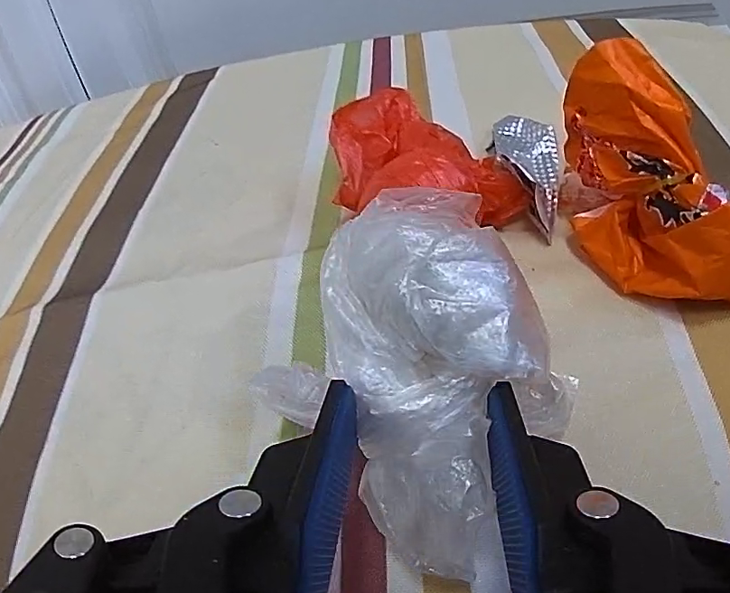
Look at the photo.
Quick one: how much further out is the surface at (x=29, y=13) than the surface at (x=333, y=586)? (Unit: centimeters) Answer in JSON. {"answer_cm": 26.9}
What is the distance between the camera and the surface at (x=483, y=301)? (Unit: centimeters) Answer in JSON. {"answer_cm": 11.6}
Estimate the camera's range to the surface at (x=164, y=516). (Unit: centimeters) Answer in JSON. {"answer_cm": 15.3}
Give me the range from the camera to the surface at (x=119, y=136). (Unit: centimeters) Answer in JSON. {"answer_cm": 33.8}
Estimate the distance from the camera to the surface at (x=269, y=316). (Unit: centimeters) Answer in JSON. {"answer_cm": 19.9}
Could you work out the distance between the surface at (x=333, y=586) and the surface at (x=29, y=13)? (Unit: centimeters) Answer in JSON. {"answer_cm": 52.4}
